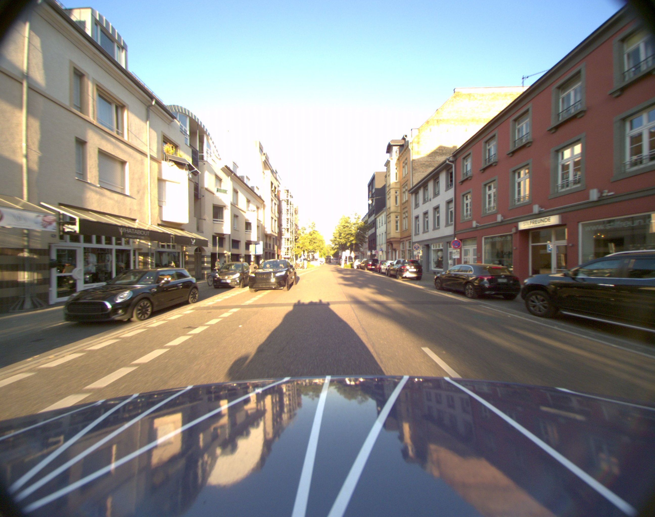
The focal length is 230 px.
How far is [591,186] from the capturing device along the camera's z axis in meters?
8.79

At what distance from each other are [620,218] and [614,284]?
221 inches

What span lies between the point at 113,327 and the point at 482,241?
60.5 feet

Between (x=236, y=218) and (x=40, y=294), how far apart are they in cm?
1871

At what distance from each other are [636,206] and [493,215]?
6.64 metres

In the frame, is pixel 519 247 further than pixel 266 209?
No

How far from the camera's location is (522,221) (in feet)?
38.9

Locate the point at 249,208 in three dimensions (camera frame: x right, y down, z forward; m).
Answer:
(-10.25, -6.71, 29.64)

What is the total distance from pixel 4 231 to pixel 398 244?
32.2 meters

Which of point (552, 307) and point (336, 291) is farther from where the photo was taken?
point (336, 291)

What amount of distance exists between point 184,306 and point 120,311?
3.18m

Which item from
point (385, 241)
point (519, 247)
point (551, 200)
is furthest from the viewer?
point (385, 241)

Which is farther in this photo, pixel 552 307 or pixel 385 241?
pixel 385 241

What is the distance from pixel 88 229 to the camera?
8145 mm

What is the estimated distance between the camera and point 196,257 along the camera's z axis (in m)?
19.9

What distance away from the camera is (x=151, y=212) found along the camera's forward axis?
12.8 metres

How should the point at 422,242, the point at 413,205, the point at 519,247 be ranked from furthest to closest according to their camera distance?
the point at 413,205 > the point at 422,242 > the point at 519,247

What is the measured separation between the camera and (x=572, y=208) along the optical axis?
30.9ft

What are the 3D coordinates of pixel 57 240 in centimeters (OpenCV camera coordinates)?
(-985, -76, 834)

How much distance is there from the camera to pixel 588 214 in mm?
8875

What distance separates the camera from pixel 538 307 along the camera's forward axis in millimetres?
6378

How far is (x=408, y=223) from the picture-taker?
1130 inches

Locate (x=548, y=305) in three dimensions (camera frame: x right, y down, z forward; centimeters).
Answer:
(586, 117, 612)
